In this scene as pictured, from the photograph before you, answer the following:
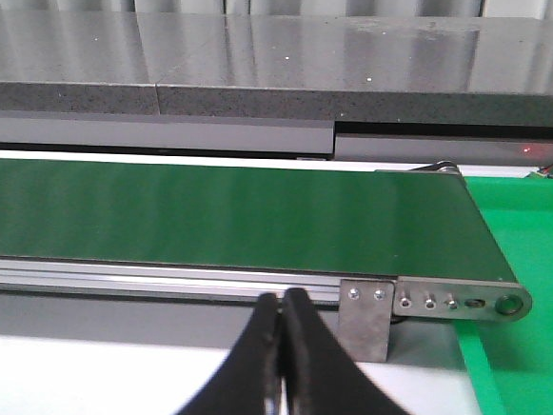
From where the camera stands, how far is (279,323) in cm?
9.6

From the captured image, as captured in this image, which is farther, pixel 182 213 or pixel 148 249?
pixel 182 213

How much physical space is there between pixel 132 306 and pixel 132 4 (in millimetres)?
1022

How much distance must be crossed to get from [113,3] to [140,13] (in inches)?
3.86

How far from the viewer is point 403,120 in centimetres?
54.8

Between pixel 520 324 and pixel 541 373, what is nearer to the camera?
pixel 541 373

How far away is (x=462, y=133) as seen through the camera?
56.8cm

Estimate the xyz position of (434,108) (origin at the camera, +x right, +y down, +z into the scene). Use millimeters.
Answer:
(183, -114, 538)

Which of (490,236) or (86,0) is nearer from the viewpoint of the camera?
(490,236)

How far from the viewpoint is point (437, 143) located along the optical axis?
1.876 feet

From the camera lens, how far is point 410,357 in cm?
32.0

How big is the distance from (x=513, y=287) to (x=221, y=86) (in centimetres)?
40.1

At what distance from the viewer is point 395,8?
3.415 ft

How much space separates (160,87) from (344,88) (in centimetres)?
22.1

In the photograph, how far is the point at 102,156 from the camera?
2.043 feet

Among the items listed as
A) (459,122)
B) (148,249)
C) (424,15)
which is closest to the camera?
(148,249)

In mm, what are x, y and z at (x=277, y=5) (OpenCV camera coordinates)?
(2, -488, 1121)

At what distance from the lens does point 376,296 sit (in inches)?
11.41

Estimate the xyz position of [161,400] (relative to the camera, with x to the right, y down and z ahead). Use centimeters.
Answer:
(-7.2, 12.1, 30.0)

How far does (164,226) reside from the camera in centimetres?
34.2

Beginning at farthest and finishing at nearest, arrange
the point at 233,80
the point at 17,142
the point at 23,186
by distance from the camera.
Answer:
the point at 17,142 → the point at 233,80 → the point at 23,186

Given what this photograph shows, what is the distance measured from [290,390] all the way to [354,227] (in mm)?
247

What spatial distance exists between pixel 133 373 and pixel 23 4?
1.200m
